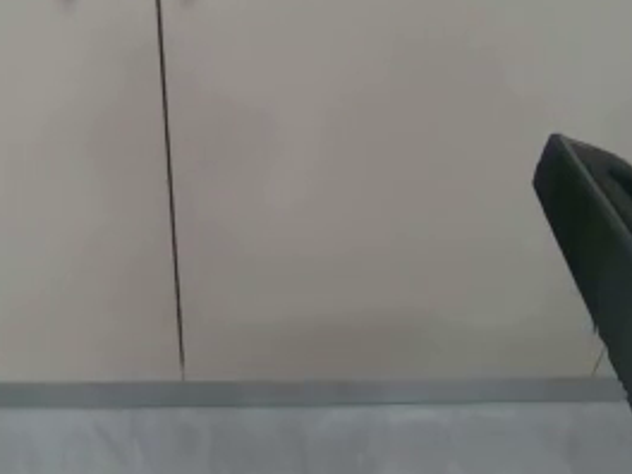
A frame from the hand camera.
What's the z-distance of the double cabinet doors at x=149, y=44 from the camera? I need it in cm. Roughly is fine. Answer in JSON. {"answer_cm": 53}
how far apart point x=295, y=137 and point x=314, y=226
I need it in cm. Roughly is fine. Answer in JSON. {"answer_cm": 9}
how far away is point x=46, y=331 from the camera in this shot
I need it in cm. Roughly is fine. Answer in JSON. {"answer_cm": 70}
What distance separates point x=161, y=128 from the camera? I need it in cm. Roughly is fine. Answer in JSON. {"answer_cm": 57}
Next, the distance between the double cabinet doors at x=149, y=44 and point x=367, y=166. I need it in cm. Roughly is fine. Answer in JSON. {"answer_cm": 20}
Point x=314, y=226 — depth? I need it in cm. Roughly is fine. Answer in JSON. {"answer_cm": 66}
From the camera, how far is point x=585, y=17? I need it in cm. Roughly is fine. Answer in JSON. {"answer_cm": 56}
